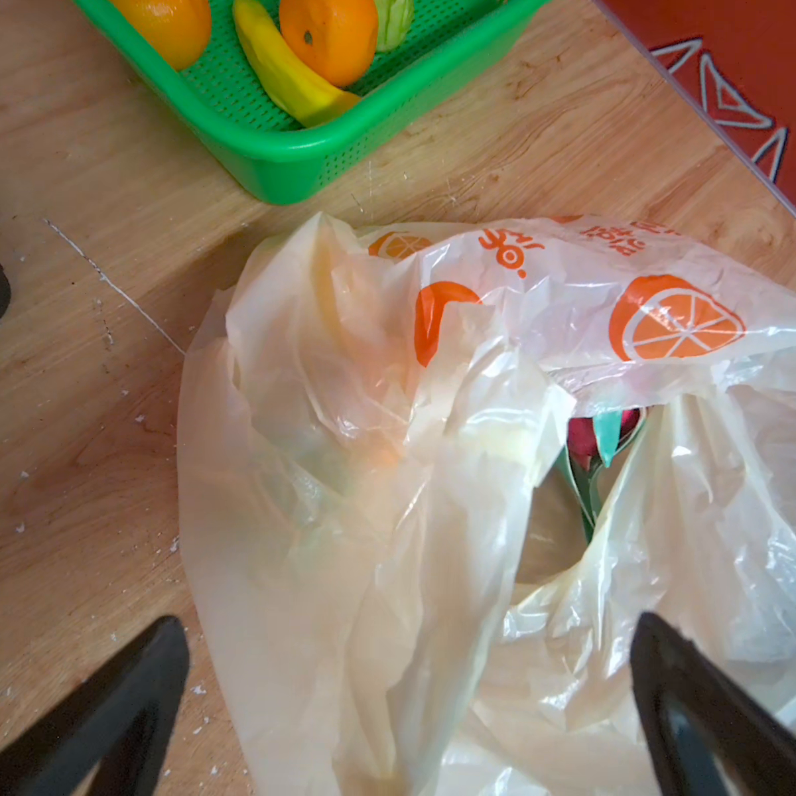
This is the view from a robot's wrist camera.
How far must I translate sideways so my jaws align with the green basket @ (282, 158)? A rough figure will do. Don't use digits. left: six centimetres
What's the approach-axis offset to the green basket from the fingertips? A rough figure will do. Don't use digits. twenty-one centimetres
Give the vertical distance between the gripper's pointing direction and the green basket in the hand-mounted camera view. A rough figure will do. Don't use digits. up: eight centimetres
